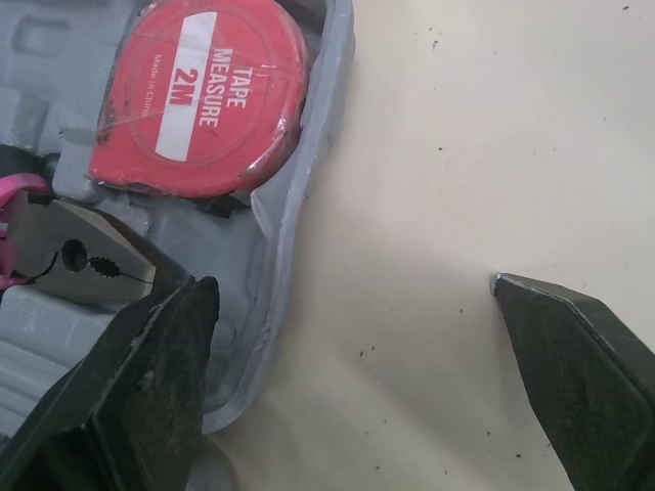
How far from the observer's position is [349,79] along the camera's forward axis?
0.375 feet

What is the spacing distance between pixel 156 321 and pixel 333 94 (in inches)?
2.59

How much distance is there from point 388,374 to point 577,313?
0.048m

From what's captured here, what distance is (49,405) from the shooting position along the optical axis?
5.5 cm

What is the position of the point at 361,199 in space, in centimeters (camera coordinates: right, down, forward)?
(0.9, -1.3, 11.0)

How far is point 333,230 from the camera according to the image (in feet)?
0.361

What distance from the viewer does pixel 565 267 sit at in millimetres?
96

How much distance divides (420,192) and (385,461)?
0.069m

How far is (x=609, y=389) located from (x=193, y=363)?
0.232 feet

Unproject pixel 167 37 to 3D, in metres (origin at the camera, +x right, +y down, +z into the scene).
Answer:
(-0.042, -0.056, 0.105)

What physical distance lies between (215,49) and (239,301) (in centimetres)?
6.4

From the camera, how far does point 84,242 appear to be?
0.112 m

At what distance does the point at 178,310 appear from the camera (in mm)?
74

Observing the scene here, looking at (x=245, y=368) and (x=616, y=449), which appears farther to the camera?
(x=245, y=368)

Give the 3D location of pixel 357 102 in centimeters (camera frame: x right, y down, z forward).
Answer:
(0.8, -4.1, 11.3)

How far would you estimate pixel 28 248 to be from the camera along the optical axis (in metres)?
0.117

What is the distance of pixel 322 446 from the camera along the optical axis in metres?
0.104

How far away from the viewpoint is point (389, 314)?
104 millimetres

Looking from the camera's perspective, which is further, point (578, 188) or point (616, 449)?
point (578, 188)

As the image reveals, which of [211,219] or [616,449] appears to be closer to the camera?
[616,449]
